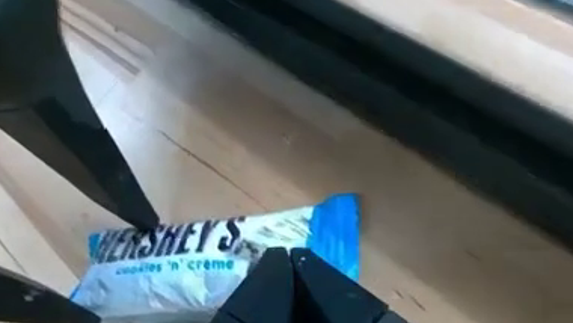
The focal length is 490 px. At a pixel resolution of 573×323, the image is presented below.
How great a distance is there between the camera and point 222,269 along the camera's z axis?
12.5 centimetres

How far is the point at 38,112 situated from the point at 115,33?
7.3 centimetres

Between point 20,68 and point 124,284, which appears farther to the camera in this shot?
point 124,284

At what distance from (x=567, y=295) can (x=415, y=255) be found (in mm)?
33

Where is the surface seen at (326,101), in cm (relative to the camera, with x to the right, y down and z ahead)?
(1.1, -1.6, 13.8)

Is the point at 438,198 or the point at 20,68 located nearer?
the point at 20,68

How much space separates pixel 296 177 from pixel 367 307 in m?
0.065

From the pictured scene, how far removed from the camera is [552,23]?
0.121 meters

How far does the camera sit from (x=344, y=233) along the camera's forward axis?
0.412ft

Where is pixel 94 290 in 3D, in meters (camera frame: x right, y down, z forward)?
(-0.056, 0.037, 0.135)

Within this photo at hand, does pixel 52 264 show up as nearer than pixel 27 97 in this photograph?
No

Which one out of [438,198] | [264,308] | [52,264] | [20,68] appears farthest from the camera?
[52,264]

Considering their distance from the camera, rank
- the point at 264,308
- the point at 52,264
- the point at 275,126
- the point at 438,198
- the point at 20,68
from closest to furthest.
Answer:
the point at 264,308 < the point at 20,68 < the point at 438,198 < the point at 275,126 < the point at 52,264

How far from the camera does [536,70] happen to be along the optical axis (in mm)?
119

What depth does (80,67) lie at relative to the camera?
178 mm

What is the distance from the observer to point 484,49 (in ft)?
0.404

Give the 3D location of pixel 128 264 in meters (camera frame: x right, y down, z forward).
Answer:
(-0.045, 0.029, 0.135)

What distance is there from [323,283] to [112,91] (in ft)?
0.384

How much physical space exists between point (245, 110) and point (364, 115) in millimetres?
36

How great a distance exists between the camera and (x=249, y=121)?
5.76 inches

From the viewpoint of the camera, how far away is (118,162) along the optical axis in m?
0.126

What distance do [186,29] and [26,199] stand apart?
0.288ft

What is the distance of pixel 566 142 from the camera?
9.9 centimetres
